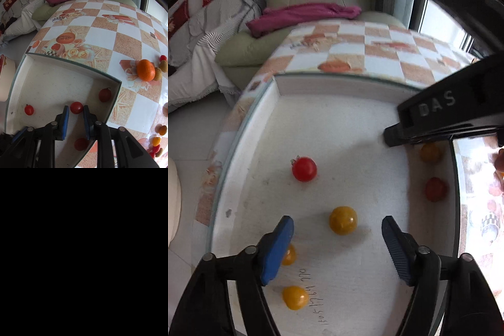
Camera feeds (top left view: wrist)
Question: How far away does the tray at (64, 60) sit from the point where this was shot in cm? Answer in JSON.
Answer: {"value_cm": 12.0}

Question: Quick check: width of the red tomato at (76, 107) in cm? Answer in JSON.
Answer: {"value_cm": 2.0}

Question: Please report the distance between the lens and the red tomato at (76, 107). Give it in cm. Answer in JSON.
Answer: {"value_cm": 11.4}

